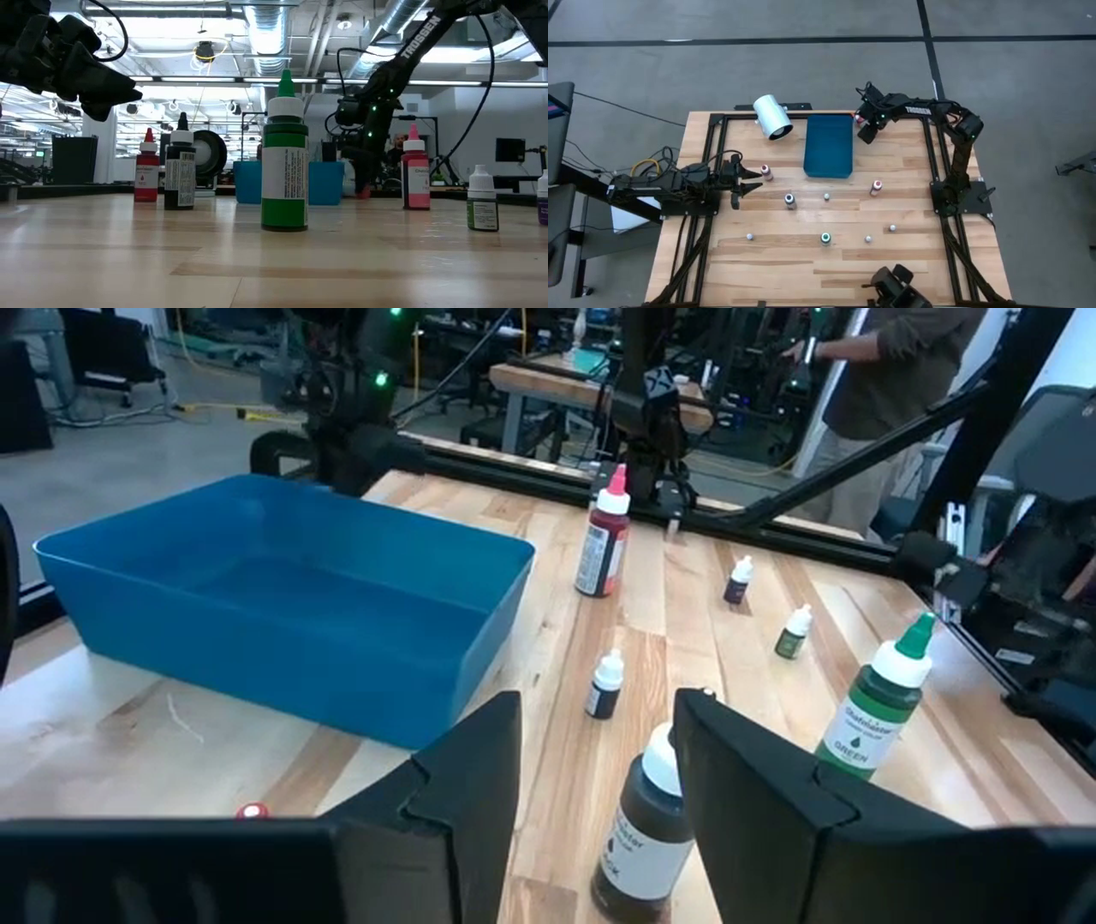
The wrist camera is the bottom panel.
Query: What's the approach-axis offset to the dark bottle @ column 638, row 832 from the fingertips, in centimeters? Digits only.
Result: 8.1
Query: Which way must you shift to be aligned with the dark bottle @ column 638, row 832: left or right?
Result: right
